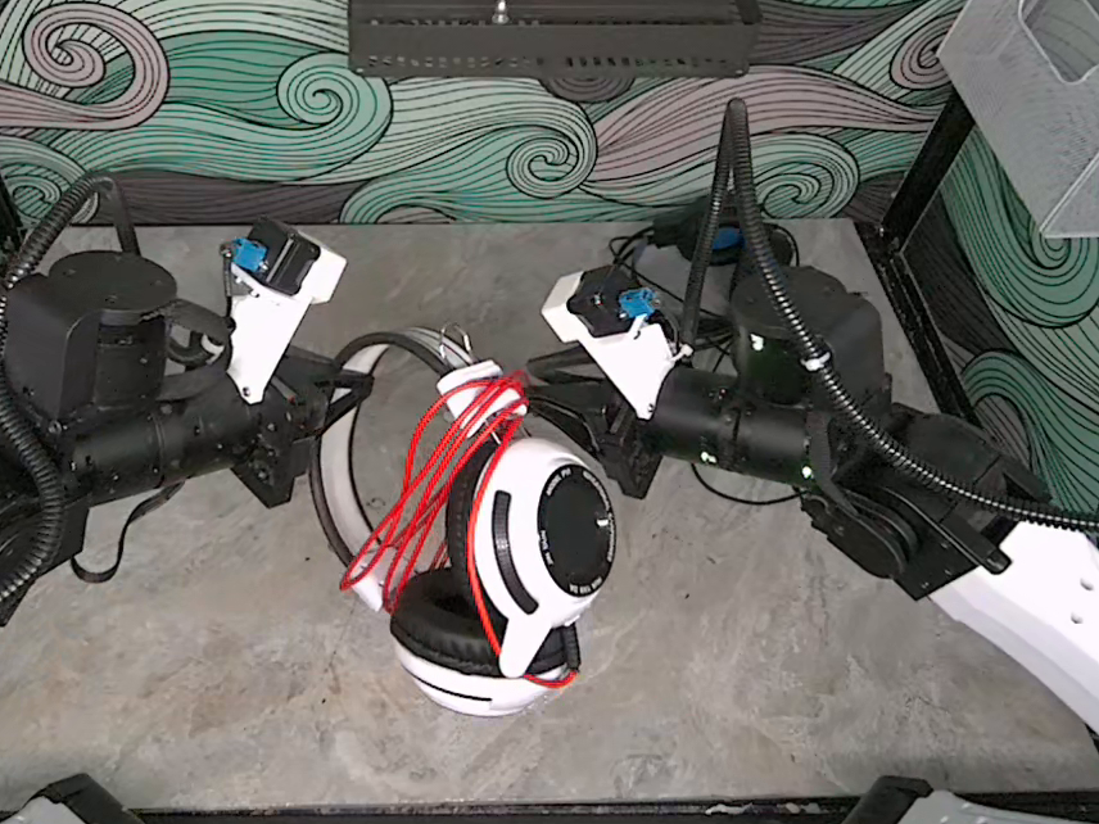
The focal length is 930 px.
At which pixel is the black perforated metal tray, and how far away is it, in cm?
(646, 17), 99.1 cm
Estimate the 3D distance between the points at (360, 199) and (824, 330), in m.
0.864
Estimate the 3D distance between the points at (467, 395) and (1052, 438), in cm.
83.6
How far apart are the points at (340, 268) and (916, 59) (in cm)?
91.4
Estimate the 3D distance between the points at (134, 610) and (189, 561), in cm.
6.8
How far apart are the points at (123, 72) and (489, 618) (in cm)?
87.2
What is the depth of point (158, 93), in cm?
113.9
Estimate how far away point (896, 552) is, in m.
0.454
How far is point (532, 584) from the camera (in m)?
0.459
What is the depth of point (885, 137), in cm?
119.2
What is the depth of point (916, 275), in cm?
127.0
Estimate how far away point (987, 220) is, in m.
1.107
